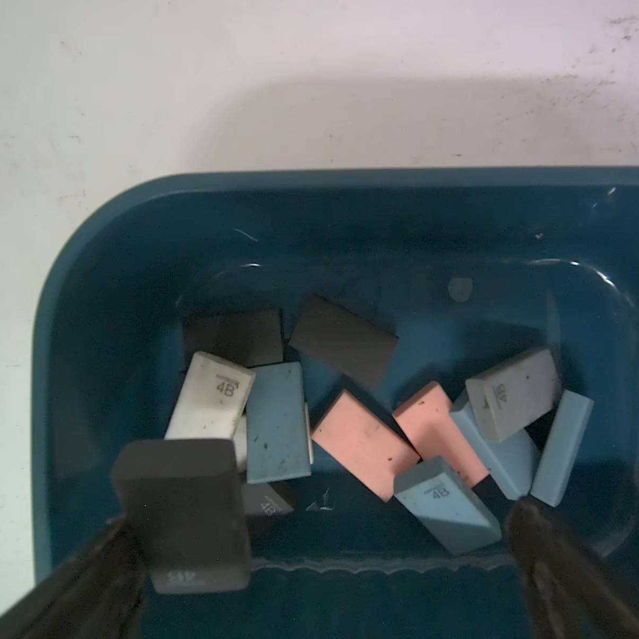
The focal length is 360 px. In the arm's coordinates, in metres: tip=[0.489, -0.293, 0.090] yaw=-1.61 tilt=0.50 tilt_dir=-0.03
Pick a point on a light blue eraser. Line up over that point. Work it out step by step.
Light blue eraser: pixel (277, 423)
Spot straight below the gripper: (335, 441)
Error right in the picture ≈ -0.024 m
Error up in the picture ≈ 0.011 m
Picture right, in the arm's axes = (cos(yaw), sin(yaw)) = (cos(-1.61), sin(-1.61)) = (-0.039, -0.999)
Picture up, in the arm's axes = (-sin(yaw), cos(yaw)) = (0.999, -0.039)
Move = error right × picture right + error up × picture up = -0.024 × (-0.039, -0.999) + 0.011 × (0.999, -0.039) = (0.012, 0.024) m
Goal = tip + move = (0.489, -0.293) + (0.012, 0.024) = (0.501, -0.269) m
Distance to move = √(0.012² + 0.024²) = 0.027 m
Lined up already (within 0.02 m)? 0.027 ≥ 0.02, so no
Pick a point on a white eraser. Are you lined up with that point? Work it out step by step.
White eraser: pixel (211, 398)
Spot straight below the gripper: (335, 441)
Error right in the picture ≈ -0.049 m
Error up in the picture ≈ 0.022 m
Picture right, in the arm's axes = (cos(yaw), sin(yaw)) = (cos(-1.61), sin(-1.61)) = (-0.039, -0.999)
Picture up, in the arm's axes = (-sin(yaw), cos(yaw)) = (0.999, -0.039)
Move = error right × picture right + error up × picture up = -0.049 × (-0.039, -0.999) + 0.022 × (0.999, -0.039) = (0.024, 0.048) m
Goal = tip + move = (0.489, -0.293) + (0.024, 0.048) = (0.513, -0.245) m
Distance to move = √(0.024² + 0.048²) = 0.054 m
Lined up (within 0.02 m)? 0.054 ≥ 0.02, so no
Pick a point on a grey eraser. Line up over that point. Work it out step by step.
Grey eraser: pixel (511, 393)
Spot straight below the gripper: (335, 441)
Error right in the picture ≈ 0.072 m
Error up in the picture ≈ 0.023 m
Picture right, in the arm's axes = (cos(yaw), sin(yaw)) = (cos(-1.61), sin(-1.61)) = (-0.039, -0.999)
Picture up, in the arm's axes = (-sin(yaw), cos(yaw)) = (0.999, -0.039)
Move = error right × picture right + error up × picture up = 0.072 × (-0.039, -0.999) + 0.023 × (0.999, -0.039) = (0.020, -0.073) m
Goal = tip + move = (0.489, -0.293) + (0.020, -0.073) = (0.509, -0.366) m
Distance to move = √(0.020² + (-0.073)²) = 0.076 m
Lined up already (within 0.02 m)? 0.076 ≥ 0.02, so no
